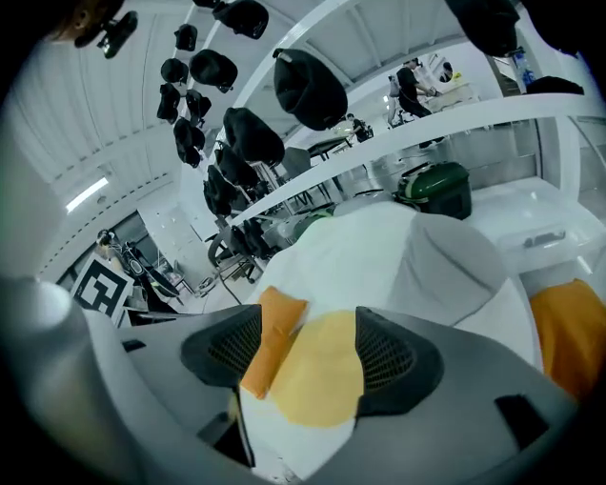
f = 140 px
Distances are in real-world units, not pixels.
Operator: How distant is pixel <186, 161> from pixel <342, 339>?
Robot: Roughly 125.0 cm
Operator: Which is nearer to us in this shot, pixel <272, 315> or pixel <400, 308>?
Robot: Pixel <400, 308>
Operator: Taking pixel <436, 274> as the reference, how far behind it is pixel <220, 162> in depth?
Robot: Roughly 26.6 cm
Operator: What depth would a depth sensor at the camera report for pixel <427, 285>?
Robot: Roughly 26.3 cm
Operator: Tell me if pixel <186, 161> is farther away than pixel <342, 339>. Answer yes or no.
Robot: Yes
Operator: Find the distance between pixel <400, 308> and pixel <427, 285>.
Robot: Roughly 9.2 cm
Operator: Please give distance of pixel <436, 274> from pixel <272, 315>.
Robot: Roughly 47.6 cm
